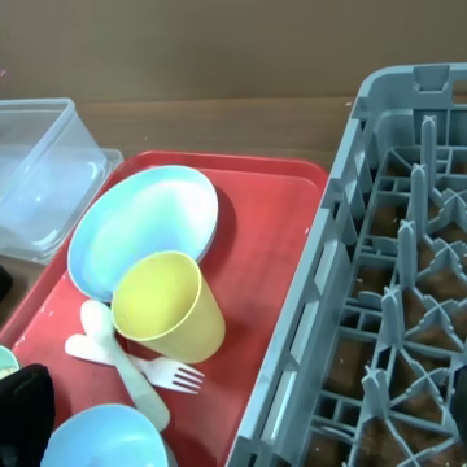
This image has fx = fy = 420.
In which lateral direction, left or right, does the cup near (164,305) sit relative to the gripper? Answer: I'd say left.
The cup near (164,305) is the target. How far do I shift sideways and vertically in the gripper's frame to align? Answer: Go 7.7cm left and 13.1cm down.
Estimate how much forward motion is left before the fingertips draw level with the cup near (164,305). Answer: Around 22.3cm forward.
